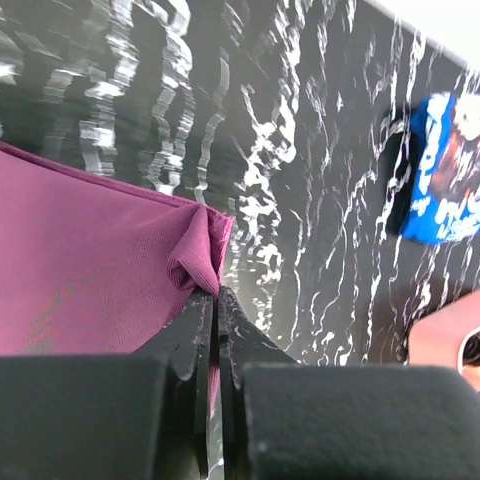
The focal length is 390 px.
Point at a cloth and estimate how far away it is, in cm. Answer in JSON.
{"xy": [478, 347], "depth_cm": 53.3}
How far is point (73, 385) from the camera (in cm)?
3.3
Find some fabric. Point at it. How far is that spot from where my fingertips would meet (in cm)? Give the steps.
Where the fingertips would meet: pixel (218, 294), depth ≈ 14.9 cm
Fabric: pixel (465, 189), depth ≈ 57.4 cm
Forward = object depth - fingertip depth = 57.4 - 14.9 = 42.5 cm
Right of the fingertips ≈ 36.2 cm
Down from the fingertips ≈ -10.0 cm
Distance = √(forward² + right² + down²) = √(42.5² + 36.2² + (-10.0)²) = 56.7 cm
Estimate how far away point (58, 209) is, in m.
0.250
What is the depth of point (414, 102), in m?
0.527
